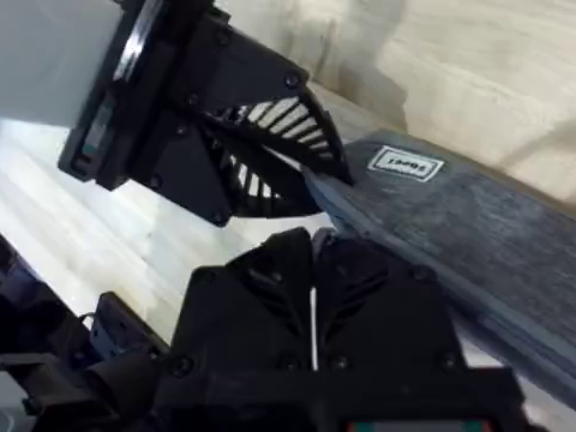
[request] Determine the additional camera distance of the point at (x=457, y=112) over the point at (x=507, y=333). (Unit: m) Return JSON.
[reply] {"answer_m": 0.111}
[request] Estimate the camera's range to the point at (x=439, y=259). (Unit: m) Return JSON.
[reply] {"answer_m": 0.172}
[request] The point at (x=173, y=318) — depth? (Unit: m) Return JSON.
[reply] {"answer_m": 0.434}
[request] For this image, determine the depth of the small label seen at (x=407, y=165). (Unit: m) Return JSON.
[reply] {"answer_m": 0.233}
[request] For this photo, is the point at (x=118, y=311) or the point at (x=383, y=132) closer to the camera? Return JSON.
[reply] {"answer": "point at (x=383, y=132)"}
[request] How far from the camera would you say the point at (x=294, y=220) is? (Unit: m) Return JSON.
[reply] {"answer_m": 0.337}
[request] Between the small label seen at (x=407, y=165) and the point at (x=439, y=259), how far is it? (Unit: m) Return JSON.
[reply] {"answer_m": 0.077}
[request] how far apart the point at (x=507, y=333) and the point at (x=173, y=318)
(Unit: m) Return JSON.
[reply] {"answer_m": 0.345}
